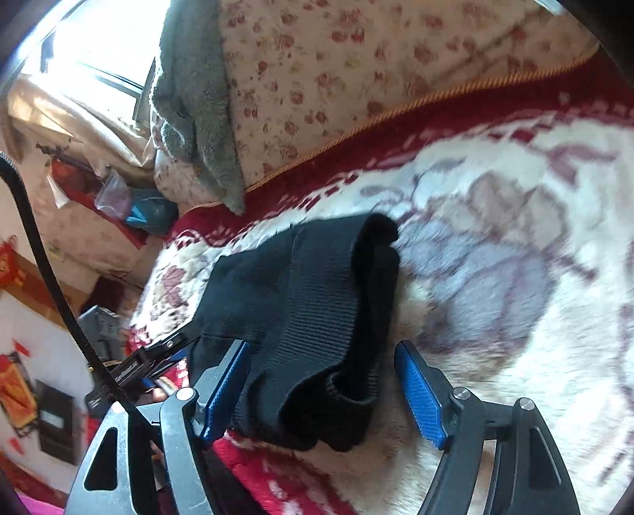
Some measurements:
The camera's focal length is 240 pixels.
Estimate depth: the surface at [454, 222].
approx. 138 mm
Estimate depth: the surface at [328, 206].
approx. 288 mm
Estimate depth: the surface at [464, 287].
approx. 115 mm
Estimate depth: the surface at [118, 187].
approx. 750 mm
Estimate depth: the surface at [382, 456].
approx. 108 mm
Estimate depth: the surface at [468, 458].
approx. 42 mm
